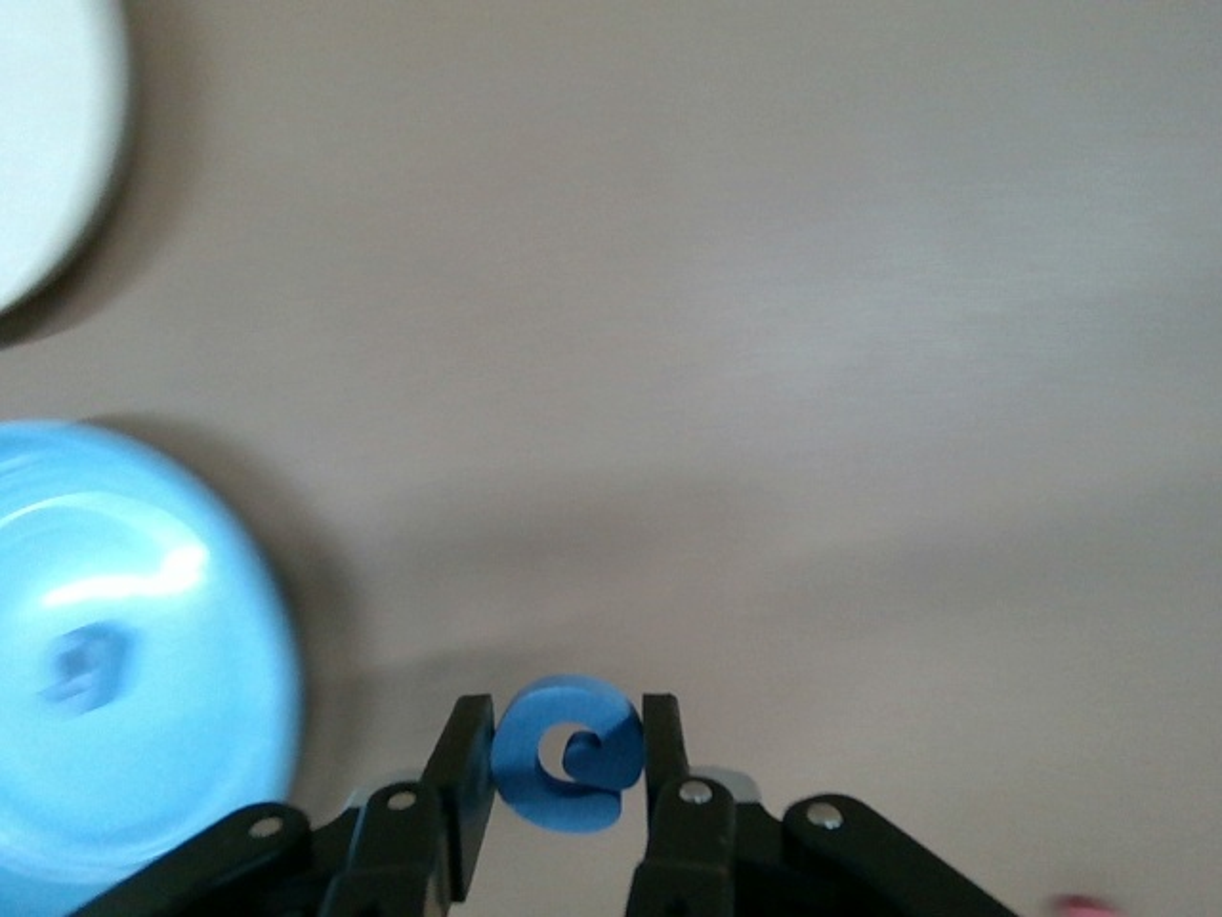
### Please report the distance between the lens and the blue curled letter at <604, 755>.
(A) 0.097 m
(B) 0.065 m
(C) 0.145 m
C

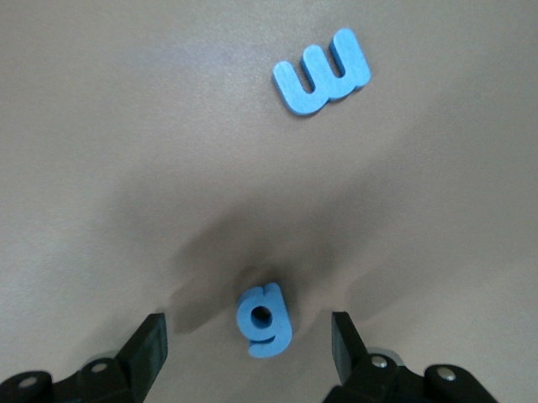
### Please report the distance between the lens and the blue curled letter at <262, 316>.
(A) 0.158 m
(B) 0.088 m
A

